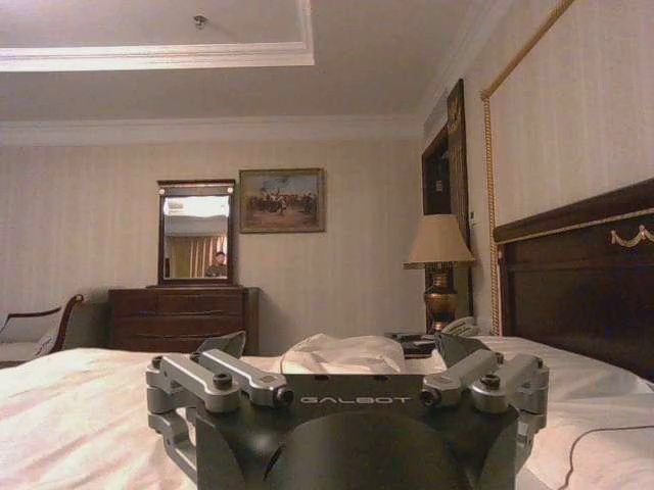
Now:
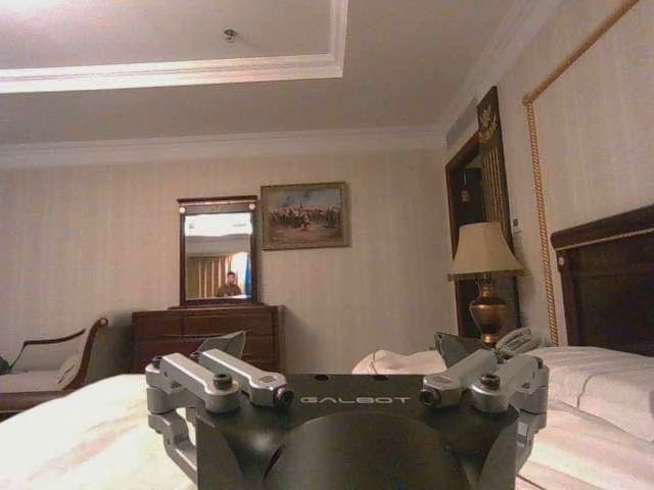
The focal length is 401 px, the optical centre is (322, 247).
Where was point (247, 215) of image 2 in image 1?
[225, 199]
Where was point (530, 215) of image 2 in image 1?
[483, 209]
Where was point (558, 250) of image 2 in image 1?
[499, 244]
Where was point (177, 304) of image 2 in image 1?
[154, 283]
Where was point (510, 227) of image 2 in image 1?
[468, 219]
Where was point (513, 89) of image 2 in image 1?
[475, 83]
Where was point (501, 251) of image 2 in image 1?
[455, 243]
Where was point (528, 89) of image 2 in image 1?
[486, 84]
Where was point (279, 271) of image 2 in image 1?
[255, 253]
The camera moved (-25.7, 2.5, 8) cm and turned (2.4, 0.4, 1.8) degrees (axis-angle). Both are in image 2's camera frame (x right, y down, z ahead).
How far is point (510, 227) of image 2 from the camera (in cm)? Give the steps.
Match in image 1: (468, 219)
Lens distortion: small
With the camera's turn undone = (468, 219) rotated by (-2.4, -0.4, -1.8) degrees = (464, 231)
Disparity in x = 464 - 510 = -46 px
Pixels from centre = 464 - 322 = 142 px
Depth = (focal length · move right - pixels from centre · move ahead) / disparity = (401 · (-25.7) - 142 · 8) / (-46) = (-10305.7 - 1136) / (-46) = -11441.7 / (-46) = 248.7 cm
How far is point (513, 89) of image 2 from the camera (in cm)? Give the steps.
Match in image 1: (475, 83)
Lens distortion: small
With the camera's turn undone = (475, 83) rotated by (-2.4, -0.4, -1.8) degrees = (464, 98)
Disparity in x = 464 - 513 = -49 px
Pixels from centre = 464 - 322 = 142 px
Depth = (focal length · move right - pixels from centre · move ahead) / disparity = (401 · (-25.7) - 142 · 8) / (-49) = (-10305.7 - 1136) / (-49) = -11441.7 / (-49) = 233.5 cm
